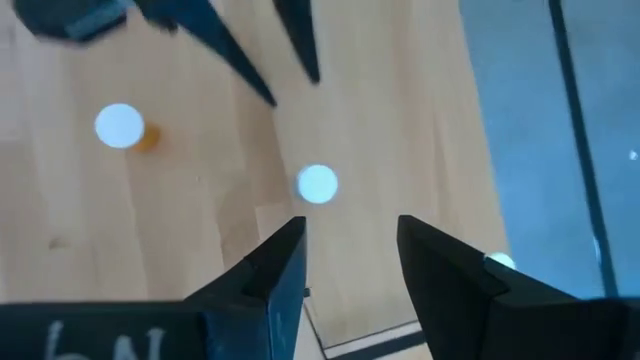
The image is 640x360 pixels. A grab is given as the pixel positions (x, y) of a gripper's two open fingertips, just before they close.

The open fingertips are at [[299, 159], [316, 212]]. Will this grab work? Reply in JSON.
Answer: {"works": true}

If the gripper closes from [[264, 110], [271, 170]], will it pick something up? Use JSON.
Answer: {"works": false, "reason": "misses"}

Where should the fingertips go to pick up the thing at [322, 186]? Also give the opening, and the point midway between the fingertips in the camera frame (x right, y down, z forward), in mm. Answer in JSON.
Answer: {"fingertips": [[306, 155], [315, 215]], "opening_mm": 47, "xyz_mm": [-5, 5, 251]}

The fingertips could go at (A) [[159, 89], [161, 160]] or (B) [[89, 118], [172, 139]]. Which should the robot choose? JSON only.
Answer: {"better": "B", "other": "slips"}

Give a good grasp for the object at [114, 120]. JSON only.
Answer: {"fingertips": [[116, 157], [145, 105]]}

